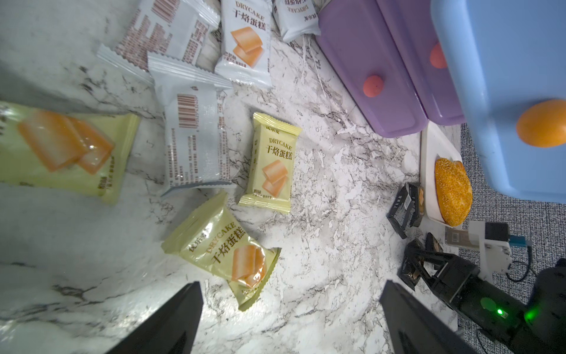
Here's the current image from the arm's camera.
[INFO] the crinkled yellow-green wrapped cookie packet at column 223, row 254 offset from gripper (L/R): 0.049 metres left
[INFO] vertical fingertip jog to the flatter yellow-green packet at column 271, row 162 in wrist frame: 0.019 metres up
[INFO] the flatter yellow-green packet at column 271, row 162 left-right offset from the jaws: 0.016 metres left
